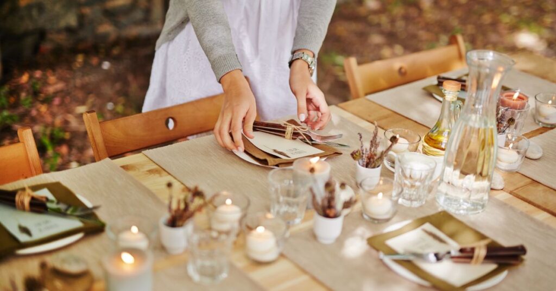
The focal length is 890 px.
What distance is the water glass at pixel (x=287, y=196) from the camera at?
Approximately 1.45 metres
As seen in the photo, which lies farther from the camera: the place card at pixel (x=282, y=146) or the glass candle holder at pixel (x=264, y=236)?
The place card
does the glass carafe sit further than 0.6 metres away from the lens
Yes
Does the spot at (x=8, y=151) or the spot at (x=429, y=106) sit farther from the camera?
The spot at (x=429, y=106)
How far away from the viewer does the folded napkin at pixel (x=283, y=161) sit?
Approximately 1.60 metres
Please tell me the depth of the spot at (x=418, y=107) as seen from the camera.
Approximately 1.93 metres
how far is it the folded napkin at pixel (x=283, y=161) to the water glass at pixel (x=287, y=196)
Approximately 0.15 metres
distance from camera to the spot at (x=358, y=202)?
Approximately 1.50 metres
